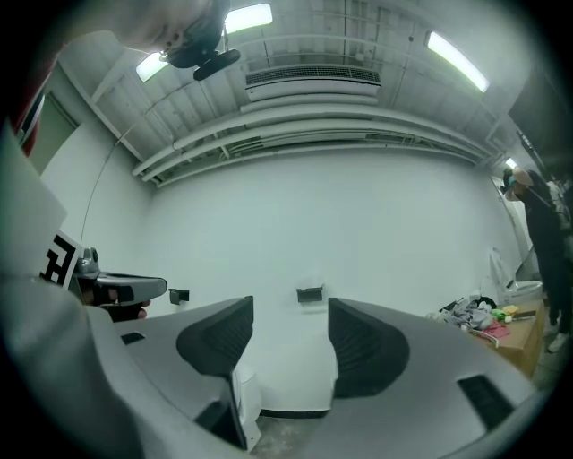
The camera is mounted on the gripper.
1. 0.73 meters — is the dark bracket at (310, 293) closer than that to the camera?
No.
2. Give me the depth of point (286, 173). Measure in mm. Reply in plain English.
The camera sees point (286, 173) at a depth of 1468 millimeters.
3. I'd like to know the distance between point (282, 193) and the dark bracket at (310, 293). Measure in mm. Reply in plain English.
The segment joining point (282, 193) and the dark bracket at (310, 293) has a length of 976 millimeters.
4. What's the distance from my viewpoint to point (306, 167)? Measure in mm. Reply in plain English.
The distance between the lens and point (306, 167) is 1467 millimeters.
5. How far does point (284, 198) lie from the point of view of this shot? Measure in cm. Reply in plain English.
Looking through the camera, point (284, 198) is about 133.8 centimeters away.
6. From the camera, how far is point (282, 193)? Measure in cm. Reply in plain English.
In camera coordinates, point (282, 193) has a depth of 136.7 centimeters.
